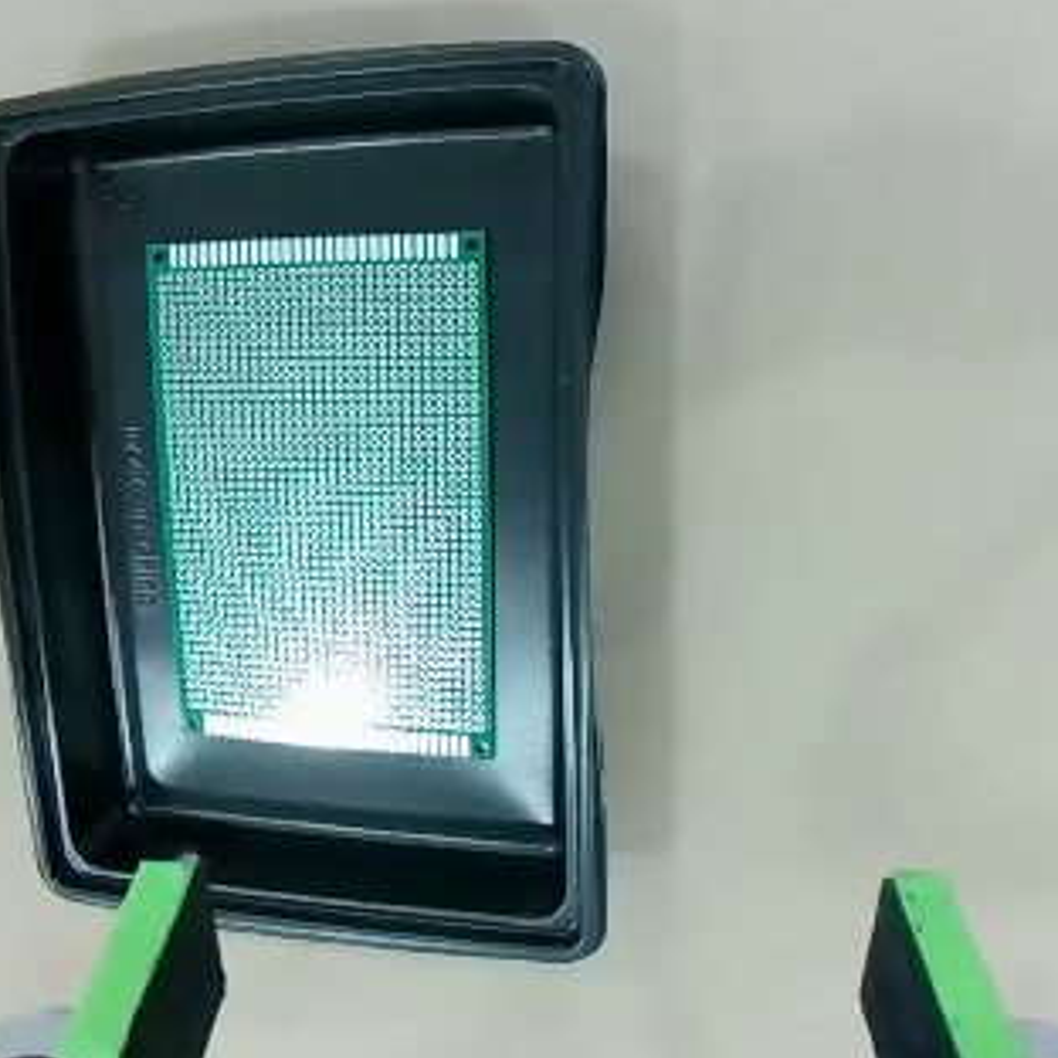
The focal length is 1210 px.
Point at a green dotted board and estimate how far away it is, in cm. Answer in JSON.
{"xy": [317, 357], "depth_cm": 26.4}
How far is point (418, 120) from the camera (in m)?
0.241
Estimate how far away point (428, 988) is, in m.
0.302
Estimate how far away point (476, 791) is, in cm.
28.3
